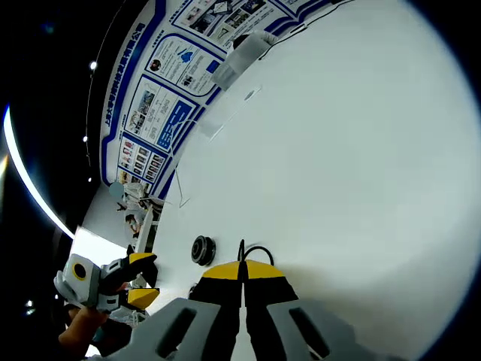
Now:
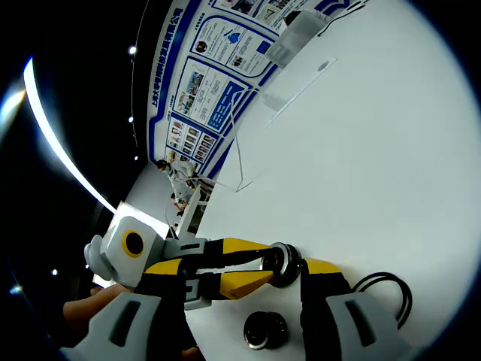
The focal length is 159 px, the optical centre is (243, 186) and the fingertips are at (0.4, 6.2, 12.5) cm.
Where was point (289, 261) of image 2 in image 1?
[204, 248]
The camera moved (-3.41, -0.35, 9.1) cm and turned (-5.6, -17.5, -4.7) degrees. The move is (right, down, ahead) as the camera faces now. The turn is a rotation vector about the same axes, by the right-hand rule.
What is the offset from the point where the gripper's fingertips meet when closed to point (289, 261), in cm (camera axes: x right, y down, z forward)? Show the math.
Same point in image 1: (204, 248)
Lens distortion: too large to triangulate
Depth by eye ≈ 12.1 cm
Right of the camera ≈ 3.9 cm
Down from the camera ≈ 6.4 cm
From the fingertips = (right, down, depth) − fingertips = (3.9, 6.4, 12.1) − (0.4, 6.2, 12.5) = (3.5, 0.2, -0.4) cm
Would the fingertips close on that exact spot? maybe
